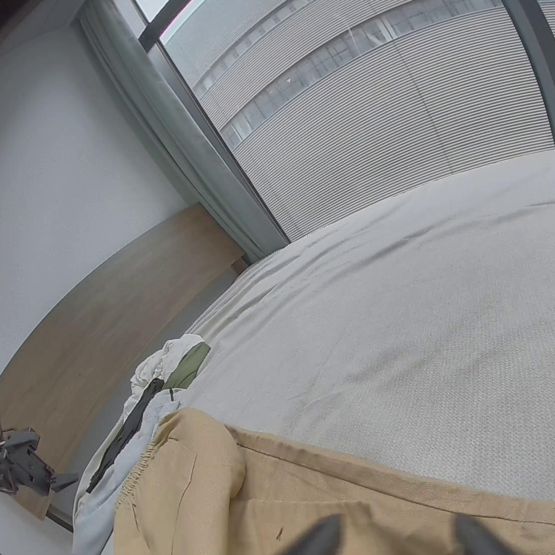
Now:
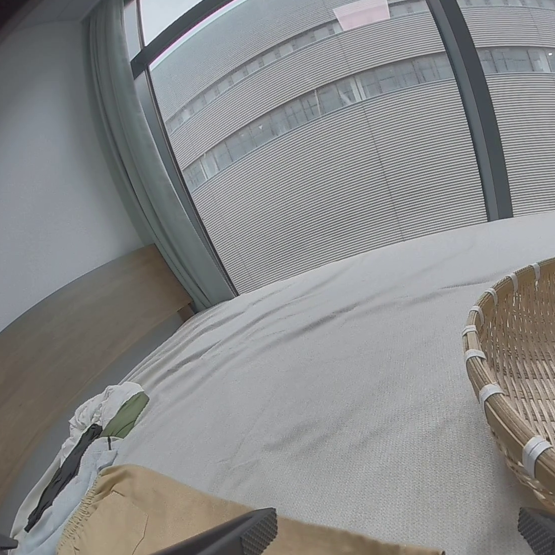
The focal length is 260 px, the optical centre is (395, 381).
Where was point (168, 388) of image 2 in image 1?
[229, 334]
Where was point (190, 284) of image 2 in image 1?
[241, 237]
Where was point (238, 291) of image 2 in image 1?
[291, 239]
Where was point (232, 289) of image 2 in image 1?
[284, 238]
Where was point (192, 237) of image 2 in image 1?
[237, 189]
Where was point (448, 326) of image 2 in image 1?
[550, 241]
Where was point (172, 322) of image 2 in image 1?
[227, 276]
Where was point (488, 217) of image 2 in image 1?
out of view
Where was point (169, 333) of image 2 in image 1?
[225, 287]
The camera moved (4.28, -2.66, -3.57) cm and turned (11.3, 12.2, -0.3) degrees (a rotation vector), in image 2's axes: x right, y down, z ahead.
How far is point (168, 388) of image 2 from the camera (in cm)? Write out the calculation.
Match in image 1: (229, 334)
Lens distortion: too large to triangulate
Depth ~ 48.0 cm
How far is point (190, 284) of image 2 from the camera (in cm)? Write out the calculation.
Match in image 1: (241, 237)
Lens distortion: too large to triangulate
Depth ~ 106.6 cm
